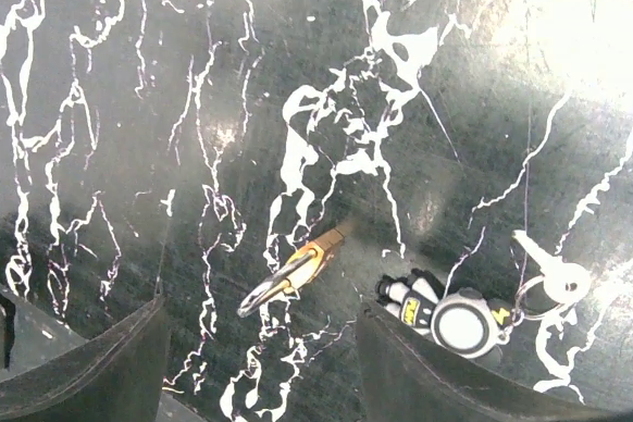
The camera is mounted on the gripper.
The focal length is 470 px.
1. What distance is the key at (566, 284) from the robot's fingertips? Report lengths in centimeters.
Looks like 13.5 centimeters.
